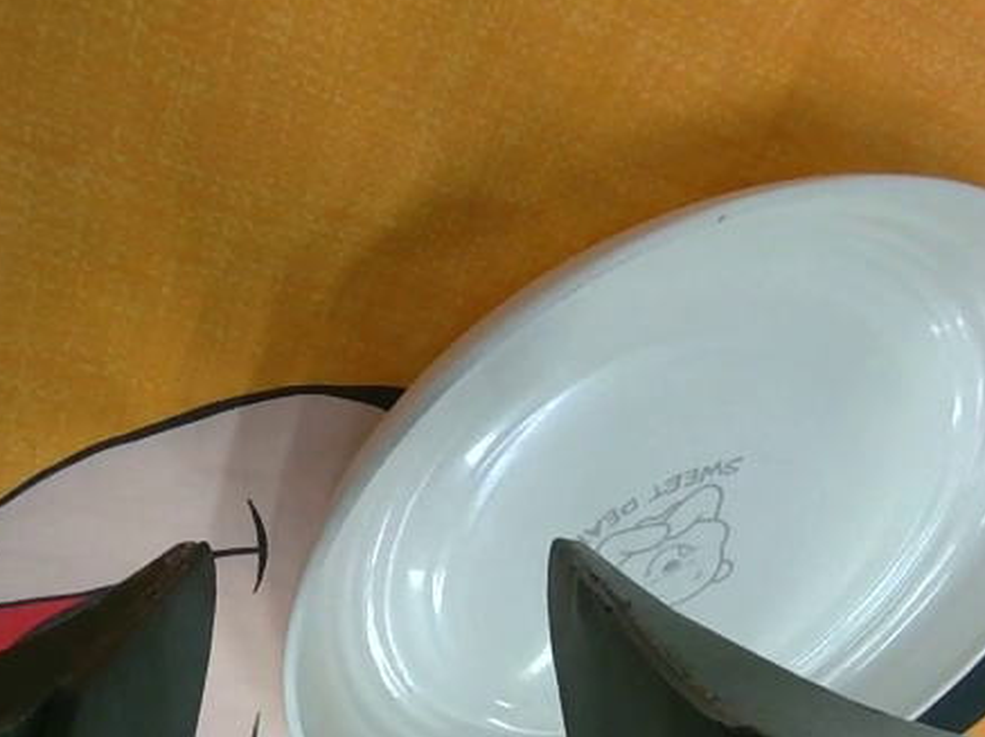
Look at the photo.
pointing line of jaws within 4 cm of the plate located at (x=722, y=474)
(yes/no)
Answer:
no
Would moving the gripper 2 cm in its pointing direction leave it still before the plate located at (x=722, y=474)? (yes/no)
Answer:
yes
